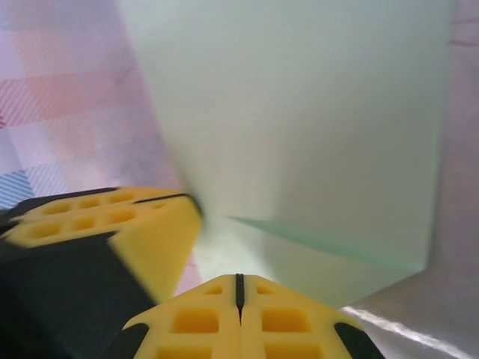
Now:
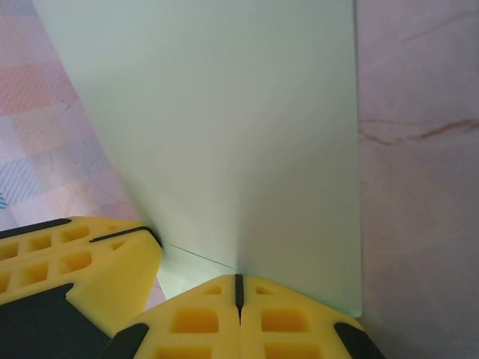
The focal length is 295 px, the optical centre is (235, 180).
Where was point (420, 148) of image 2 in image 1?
out of view
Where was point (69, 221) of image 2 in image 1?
[115, 189]
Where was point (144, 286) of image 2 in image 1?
[186, 251]
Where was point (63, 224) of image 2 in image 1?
[110, 191]
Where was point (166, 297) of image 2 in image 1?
[201, 276]
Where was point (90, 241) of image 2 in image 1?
[134, 202]
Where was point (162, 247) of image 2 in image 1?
[203, 218]
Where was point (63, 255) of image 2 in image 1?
[112, 212]
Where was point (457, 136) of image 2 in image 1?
out of view
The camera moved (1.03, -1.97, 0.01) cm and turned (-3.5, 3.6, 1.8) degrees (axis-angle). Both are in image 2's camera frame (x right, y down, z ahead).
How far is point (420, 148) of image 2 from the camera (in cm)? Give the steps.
Same point in image 1: out of view, so can't triangulate
Depth by eye ≈ 4.5 cm
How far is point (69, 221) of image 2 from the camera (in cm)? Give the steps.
Same point in image 1: (115, 189)
Lens distortion: small
With the camera's turn undone = (115, 189) rotated by (3.5, -3.6, -1.8) degrees = (93, 175)
Shift in y = 175 − 221 = -46 px
Pixels from centre = 175 − 180 = -5 px
Depth = (focal length × move down − pixels from centre × move ahead) ÷ shift = (295 × (-1.97) − (-5) × 0.01) ÷ (-46) = (-581.15 − (-0.05)) ÷ (-46) = -581.1 ÷ (-46) = 12.6 cm
